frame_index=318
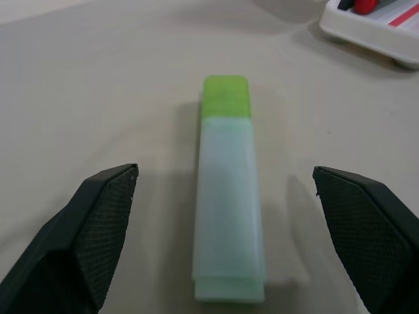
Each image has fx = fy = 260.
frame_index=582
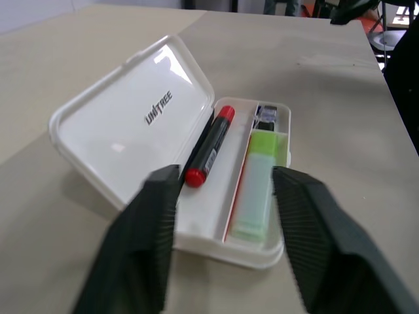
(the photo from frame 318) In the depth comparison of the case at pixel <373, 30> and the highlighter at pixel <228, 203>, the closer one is the highlighter.
